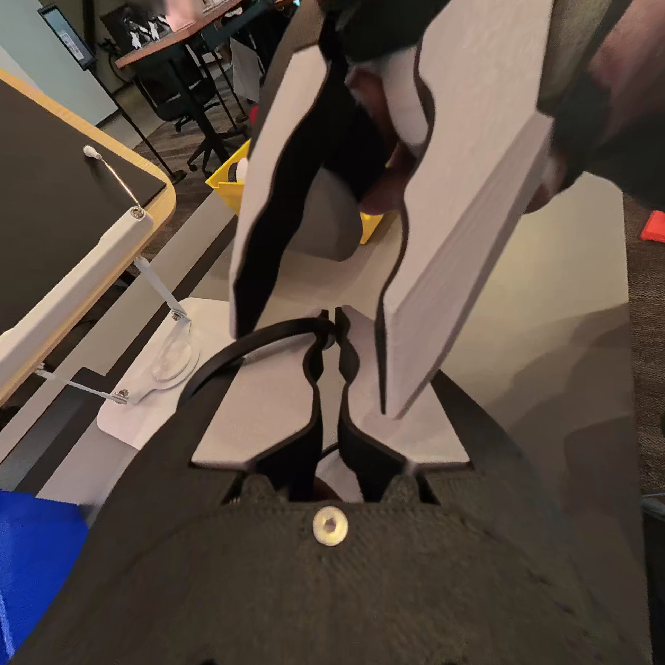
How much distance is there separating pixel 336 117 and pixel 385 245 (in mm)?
325

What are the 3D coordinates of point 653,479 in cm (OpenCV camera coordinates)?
(79.5, 36.5, 69.2)

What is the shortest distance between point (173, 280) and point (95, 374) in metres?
0.20

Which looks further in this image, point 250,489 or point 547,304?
point 547,304

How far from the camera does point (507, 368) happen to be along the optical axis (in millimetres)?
265

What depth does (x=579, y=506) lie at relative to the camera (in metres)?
0.20

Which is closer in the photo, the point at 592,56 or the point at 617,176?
the point at 592,56

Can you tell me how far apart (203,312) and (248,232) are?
15.44 inches

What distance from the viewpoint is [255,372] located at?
0.289 ft

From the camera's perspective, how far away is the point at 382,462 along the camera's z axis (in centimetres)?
6.6

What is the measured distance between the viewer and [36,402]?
456 millimetres

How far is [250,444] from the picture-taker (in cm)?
6.7

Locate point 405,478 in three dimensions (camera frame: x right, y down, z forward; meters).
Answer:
(0.015, 0.031, 0.059)

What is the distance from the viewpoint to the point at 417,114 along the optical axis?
0.10 metres

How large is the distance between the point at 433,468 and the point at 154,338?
1.612 ft

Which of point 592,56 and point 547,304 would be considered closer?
point 592,56

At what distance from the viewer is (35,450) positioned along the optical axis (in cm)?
39.9

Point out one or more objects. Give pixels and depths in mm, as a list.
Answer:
- yellow bin (230, 180): 457 mm
